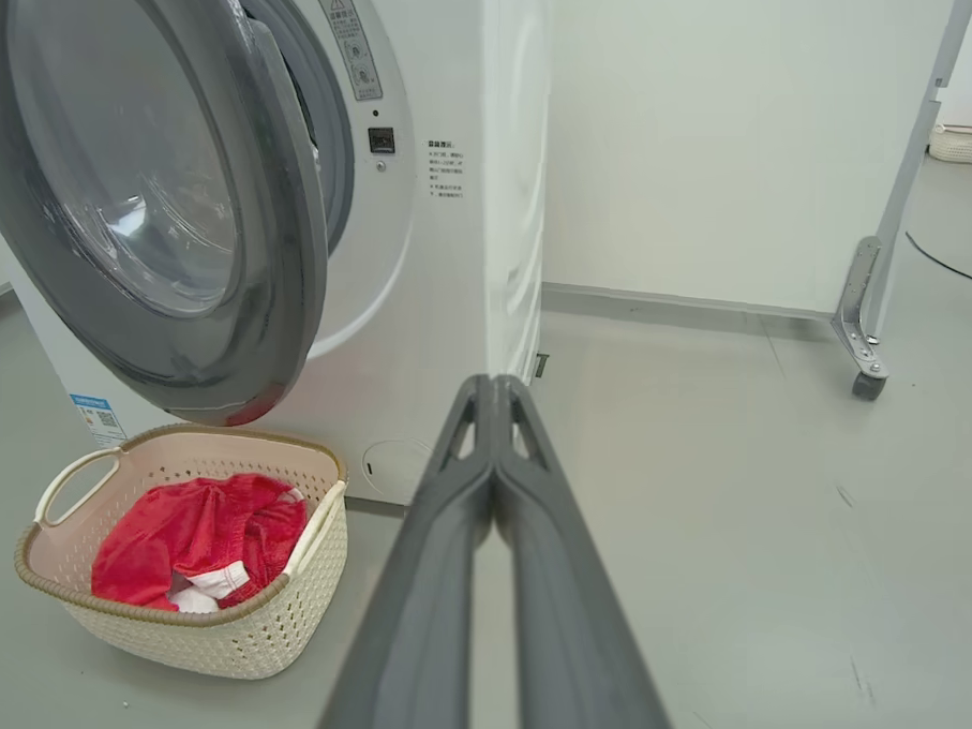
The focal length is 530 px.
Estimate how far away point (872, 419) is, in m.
0.813
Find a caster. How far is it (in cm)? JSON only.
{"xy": [865, 384], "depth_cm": 84.4}
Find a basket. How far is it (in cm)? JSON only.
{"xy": [241, 641], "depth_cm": 42.9}
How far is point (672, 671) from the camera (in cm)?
49.6
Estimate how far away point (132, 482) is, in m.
0.581
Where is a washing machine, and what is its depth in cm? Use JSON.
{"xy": [251, 127], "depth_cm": 27.6}
